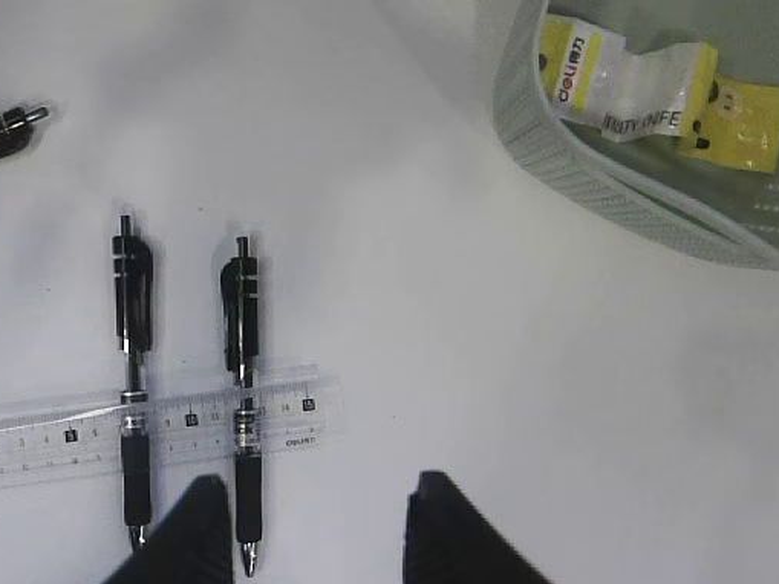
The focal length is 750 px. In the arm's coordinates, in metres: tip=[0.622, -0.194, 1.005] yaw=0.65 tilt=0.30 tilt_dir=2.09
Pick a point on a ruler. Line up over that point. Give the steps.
Ruler: pixel (60, 442)
Where the gripper would land: (286, 332)
Offset right in the image ≈ -0.096 m
Offset up in the image ≈ -0.045 m
Image right, in the arm's axes = (cos(yaw), sin(yaw)) = (cos(0.65), sin(0.65)) = (0.796, 0.605)
Image up, in the arm's axes = (-sin(yaw), cos(yaw)) = (-0.605, 0.796)
Move = offset right * image right + offset up * image up = -0.096 * (0.796, 0.605) + (-0.045) * (-0.605, 0.796) = (-0.049, -0.094) m
Goal = tip + move = (0.622, -0.194) + (-0.049, -0.094) = (0.573, -0.288) m
Length of the move = sqrt((-0.049)^2 + (-0.094)^2) = 0.106 m
Lined up to begin with (within 0.02 m)? 0.106 >= 0.02, so no
